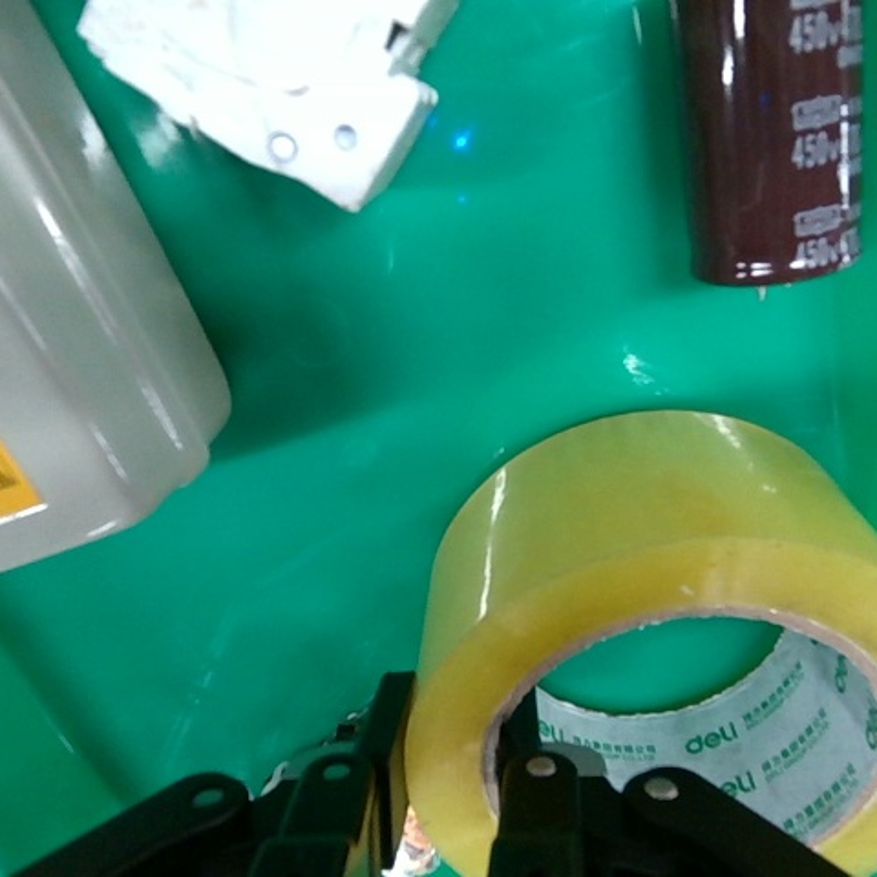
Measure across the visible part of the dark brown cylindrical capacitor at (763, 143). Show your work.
Real size ≈ 2.5 cm
Endpoints: (695, 143), (861, 143)
Size in pixels = 861 - 695 = 166 px
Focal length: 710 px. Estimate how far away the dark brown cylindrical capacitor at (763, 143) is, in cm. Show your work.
Depth = focal length × real size / size in pixels = 710 × 2.5 / 166 = 10.7 cm
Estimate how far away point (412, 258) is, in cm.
14.1
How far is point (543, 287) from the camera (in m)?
0.14
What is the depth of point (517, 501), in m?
0.14
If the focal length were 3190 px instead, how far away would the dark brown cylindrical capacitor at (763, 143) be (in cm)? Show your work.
Depth = focal length × real size / size in pixels = 3190 × 2.5 / 166 = 48.0 cm
